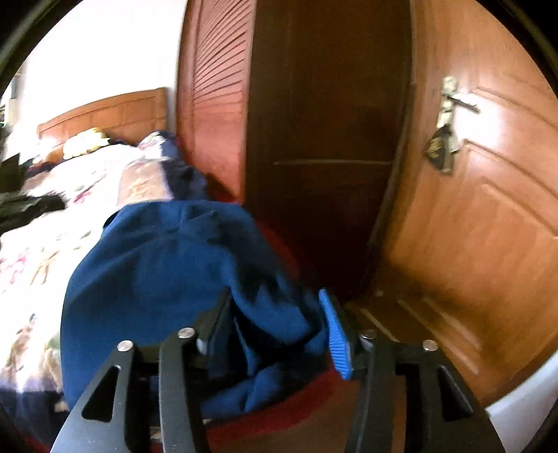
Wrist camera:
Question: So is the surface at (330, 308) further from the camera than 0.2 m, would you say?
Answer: no

